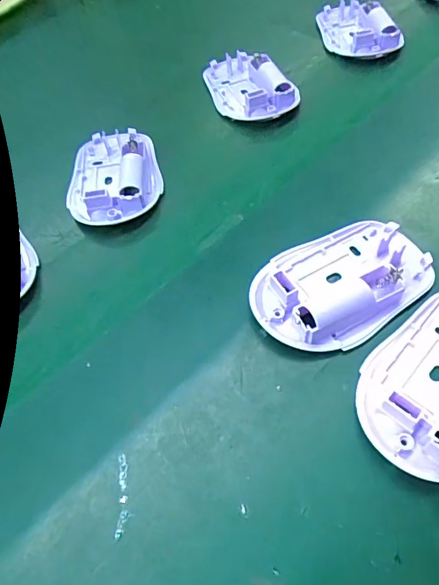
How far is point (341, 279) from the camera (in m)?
0.23
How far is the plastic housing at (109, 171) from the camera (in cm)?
30.5
